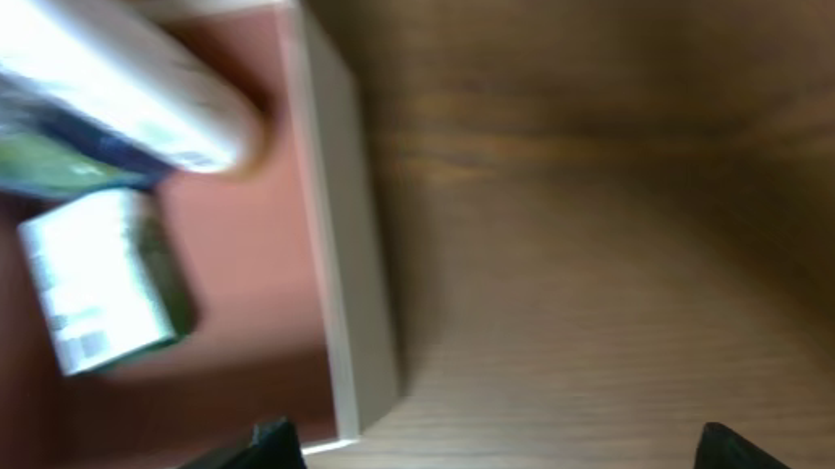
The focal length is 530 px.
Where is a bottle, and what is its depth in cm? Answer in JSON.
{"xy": [65, 39], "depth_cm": 15.7}
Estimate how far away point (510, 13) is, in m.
0.305
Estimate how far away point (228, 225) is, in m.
0.301
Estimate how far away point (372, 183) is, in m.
0.299
